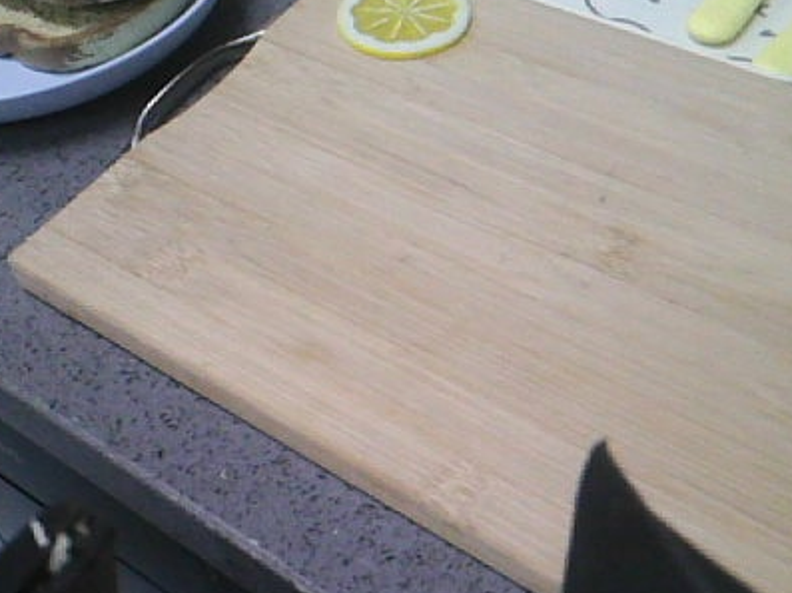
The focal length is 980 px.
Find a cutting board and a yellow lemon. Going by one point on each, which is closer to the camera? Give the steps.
Cutting board: at (527, 244), depth: about 35.2 cm
Yellow lemon: at (397, 18), depth: about 43.4 cm
Compare the depths: 35.2 < 43.4
Closer to the camera: cutting board
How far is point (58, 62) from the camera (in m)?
0.439
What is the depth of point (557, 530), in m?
0.284
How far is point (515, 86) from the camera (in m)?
0.406
